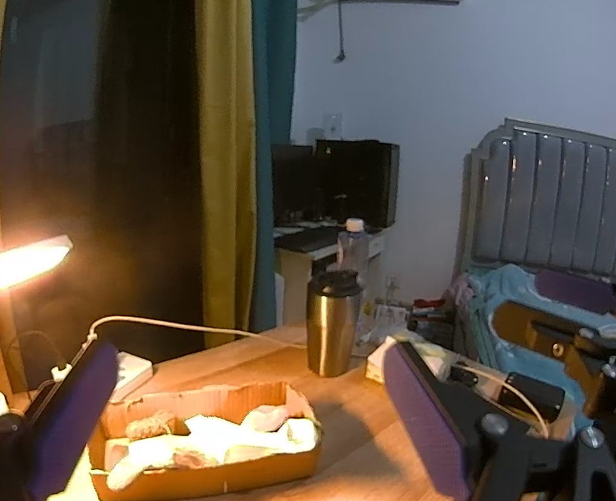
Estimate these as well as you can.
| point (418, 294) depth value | 229.5 cm |
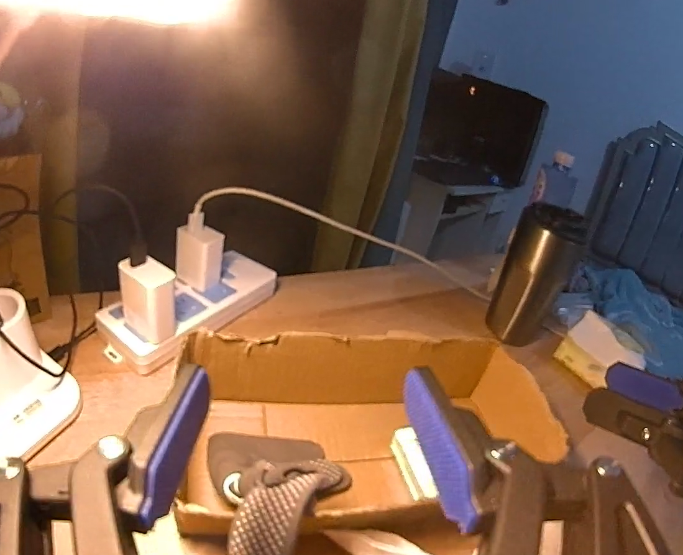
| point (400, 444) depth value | 25.3 cm |
